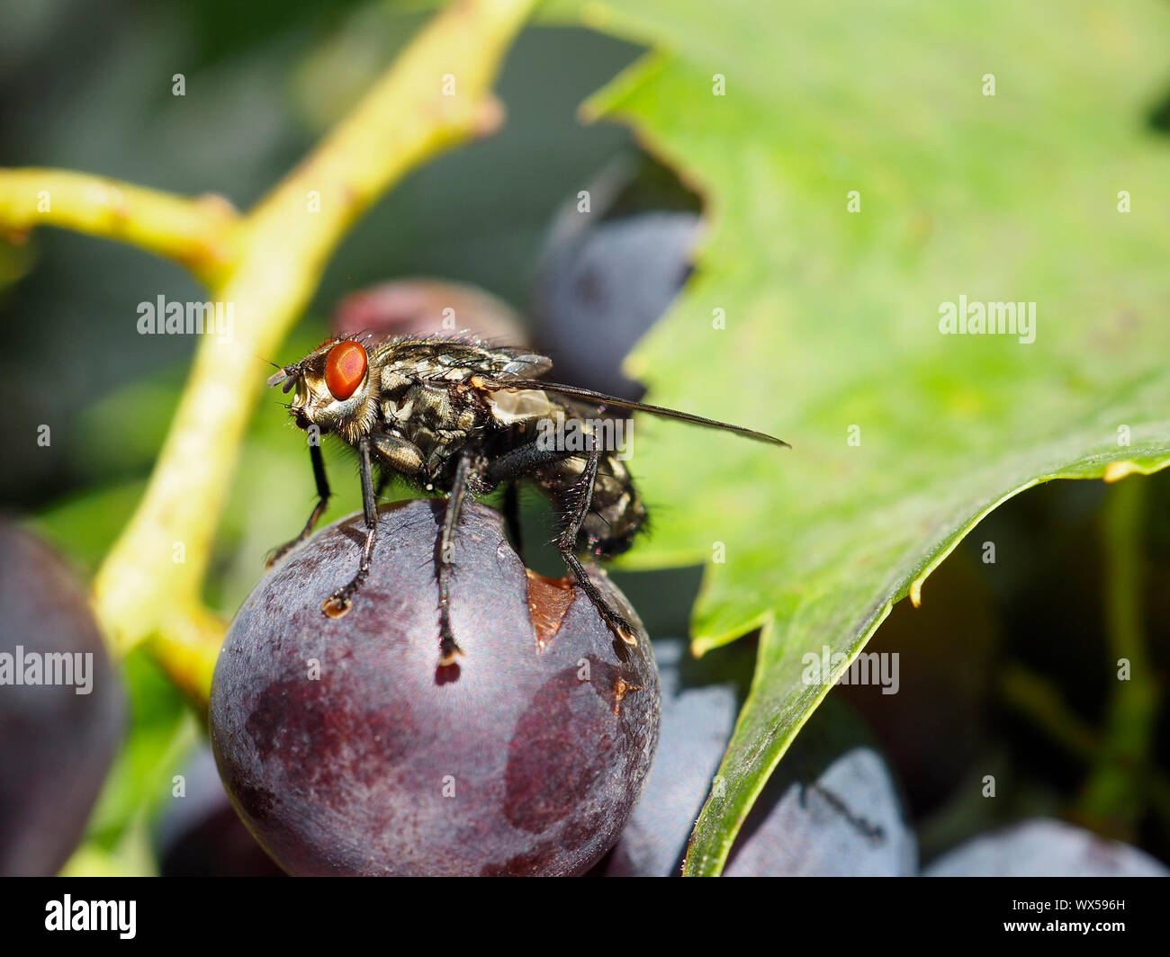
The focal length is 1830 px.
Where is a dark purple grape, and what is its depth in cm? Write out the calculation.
Position in the image: (425, 726)
Endpoints: (214, 684), (656, 739)
Size in pixels = sqrt((656 - 214)**2 + (739 - 684)**2) = 445 px
Actual size ~ 1.2 cm
Distance from the camera = focal length * actual size / size in pixels = 1830 * 1.2 / 445 = 4.9 cm
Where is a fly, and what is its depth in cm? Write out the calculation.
Position in the image: (468, 446)
Endpoints: (268, 382), (784, 442)
Size in pixels = sqrt((784 - 268)**2 + (442 - 382)**2) = 519 px
Actual size ~ 1.7 cm
Distance from the camera = focal length * actual size / size in pixels = 1830 * 1.7 / 519 = 6.0 cm
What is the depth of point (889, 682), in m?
0.065
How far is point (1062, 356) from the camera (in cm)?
7.1
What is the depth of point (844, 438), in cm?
7.0
